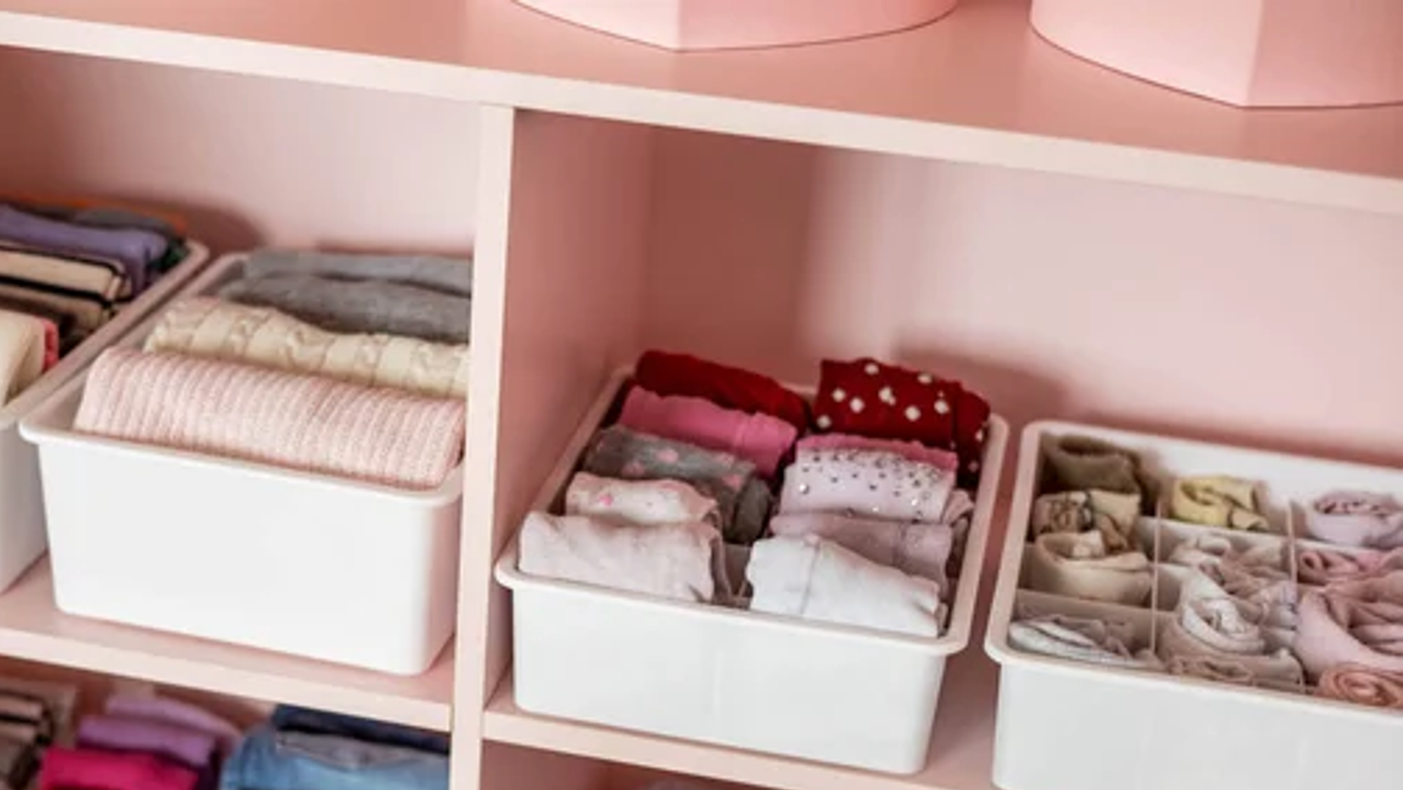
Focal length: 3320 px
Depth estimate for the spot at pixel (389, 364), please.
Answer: roughly 192 centimeters
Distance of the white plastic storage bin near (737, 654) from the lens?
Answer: roughly 181 centimeters
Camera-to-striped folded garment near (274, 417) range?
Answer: roughly 186 centimeters
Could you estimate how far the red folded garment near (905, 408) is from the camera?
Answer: roughly 196 centimeters
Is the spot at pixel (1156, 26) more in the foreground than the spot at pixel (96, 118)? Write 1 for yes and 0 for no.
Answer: 1
